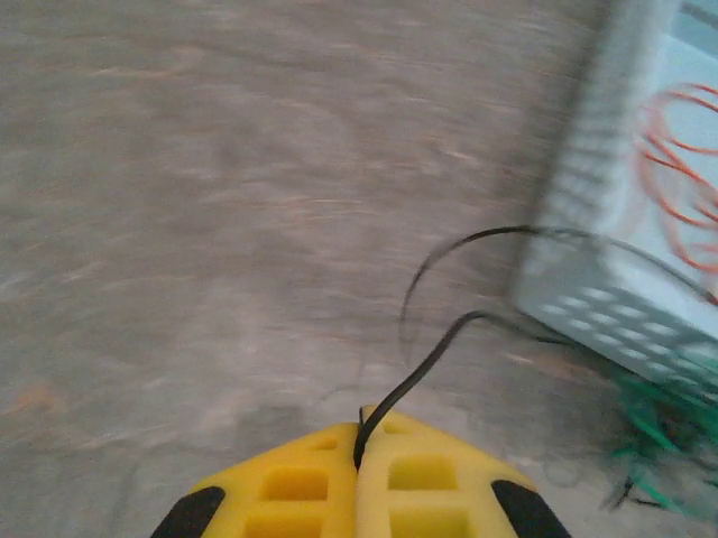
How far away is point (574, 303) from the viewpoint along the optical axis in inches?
7.72

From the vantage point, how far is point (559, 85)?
0.971 feet

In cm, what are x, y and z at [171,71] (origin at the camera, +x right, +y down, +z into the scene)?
(-10.3, -11.2, 24.7)

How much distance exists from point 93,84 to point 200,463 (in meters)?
0.204

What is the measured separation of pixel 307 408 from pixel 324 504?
0.145 m

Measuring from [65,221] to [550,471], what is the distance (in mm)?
260

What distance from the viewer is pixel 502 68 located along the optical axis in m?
0.292

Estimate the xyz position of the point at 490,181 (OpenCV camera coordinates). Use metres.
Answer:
(0.081, -0.052, 0.259)

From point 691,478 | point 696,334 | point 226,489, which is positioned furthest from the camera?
point 691,478

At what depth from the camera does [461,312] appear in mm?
228

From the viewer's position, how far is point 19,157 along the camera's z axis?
21.6 centimetres

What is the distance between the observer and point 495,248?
24.5cm

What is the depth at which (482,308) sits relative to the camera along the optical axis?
0.231 meters

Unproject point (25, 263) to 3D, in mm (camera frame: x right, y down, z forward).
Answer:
(-150, -3, 200)

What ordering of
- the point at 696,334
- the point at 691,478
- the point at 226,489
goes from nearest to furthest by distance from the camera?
the point at 226,489 < the point at 696,334 < the point at 691,478

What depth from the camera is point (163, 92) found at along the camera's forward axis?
24.2cm

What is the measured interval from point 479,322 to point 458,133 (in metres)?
0.116

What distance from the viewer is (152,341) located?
19.8 cm

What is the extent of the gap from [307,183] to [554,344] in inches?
6.16

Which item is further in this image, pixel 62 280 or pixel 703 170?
pixel 703 170

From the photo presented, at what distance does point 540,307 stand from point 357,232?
100 millimetres

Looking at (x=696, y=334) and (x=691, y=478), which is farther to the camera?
(x=691, y=478)

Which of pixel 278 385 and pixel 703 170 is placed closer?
pixel 278 385
